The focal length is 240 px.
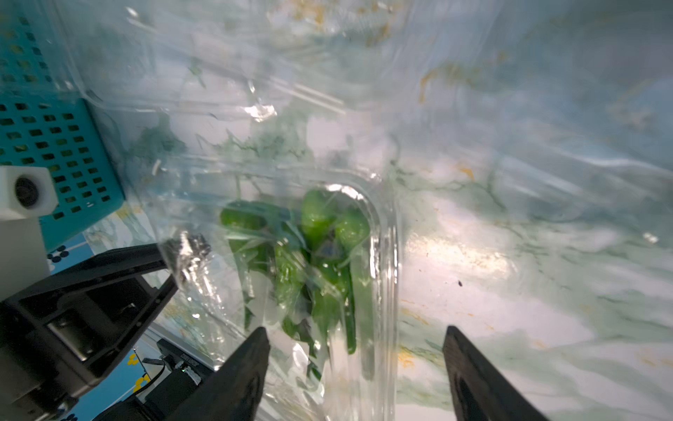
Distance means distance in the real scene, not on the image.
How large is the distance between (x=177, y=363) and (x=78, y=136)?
0.399 meters

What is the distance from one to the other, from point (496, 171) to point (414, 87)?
53 millimetres

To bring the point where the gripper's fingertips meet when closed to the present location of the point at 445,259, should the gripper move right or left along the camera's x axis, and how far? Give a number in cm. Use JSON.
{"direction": "right", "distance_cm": 5.6}

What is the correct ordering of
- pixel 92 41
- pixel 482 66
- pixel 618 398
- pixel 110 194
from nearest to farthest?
pixel 482 66 < pixel 618 398 < pixel 92 41 < pixel 110 194

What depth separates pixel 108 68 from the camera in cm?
20.4

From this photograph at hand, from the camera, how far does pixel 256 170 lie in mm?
171

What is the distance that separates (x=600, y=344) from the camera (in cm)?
11.6

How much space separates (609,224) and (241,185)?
0.695 ft

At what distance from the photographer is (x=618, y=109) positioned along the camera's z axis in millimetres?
86

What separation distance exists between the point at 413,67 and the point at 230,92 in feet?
0.391

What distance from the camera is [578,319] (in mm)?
117

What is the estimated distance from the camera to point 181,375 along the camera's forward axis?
1.351ft

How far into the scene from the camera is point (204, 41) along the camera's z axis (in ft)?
0.499

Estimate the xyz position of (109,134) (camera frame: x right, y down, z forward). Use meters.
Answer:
(-0.247, -0.069, 0.243)

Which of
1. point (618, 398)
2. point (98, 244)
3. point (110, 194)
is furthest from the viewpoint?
point (98, 244)

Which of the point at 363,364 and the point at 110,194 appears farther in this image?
the point at 110,194

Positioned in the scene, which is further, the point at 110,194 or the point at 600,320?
the point at 110,194

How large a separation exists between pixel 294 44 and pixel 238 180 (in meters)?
0.101

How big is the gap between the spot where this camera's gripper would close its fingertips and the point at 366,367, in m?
0.123

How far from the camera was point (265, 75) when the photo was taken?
0.465 ft

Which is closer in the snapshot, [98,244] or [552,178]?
[552,178]

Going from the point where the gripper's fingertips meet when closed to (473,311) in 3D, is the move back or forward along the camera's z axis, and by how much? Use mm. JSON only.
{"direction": "forward", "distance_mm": 43}

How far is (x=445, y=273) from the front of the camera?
13.7 centimetres

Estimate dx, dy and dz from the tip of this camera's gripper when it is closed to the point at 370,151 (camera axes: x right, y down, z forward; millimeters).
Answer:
(13, -79, 36)

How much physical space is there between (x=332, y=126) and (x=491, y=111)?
78 mm

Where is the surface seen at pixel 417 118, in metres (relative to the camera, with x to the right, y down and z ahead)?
(0.035, -0.040, 0.115)

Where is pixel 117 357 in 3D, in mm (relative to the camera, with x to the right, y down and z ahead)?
(-147, 90, 150)
